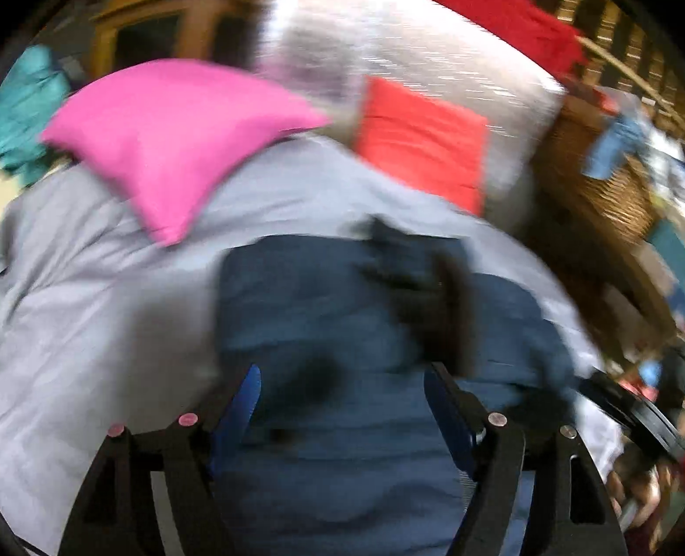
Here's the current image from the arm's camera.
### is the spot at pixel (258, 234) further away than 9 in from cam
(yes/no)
yes

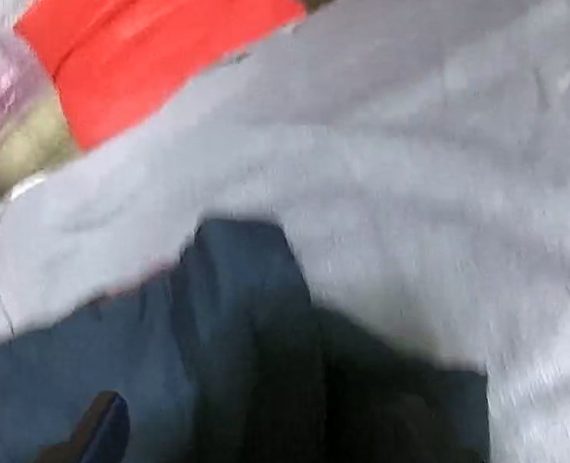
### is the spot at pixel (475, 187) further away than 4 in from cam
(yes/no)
yes

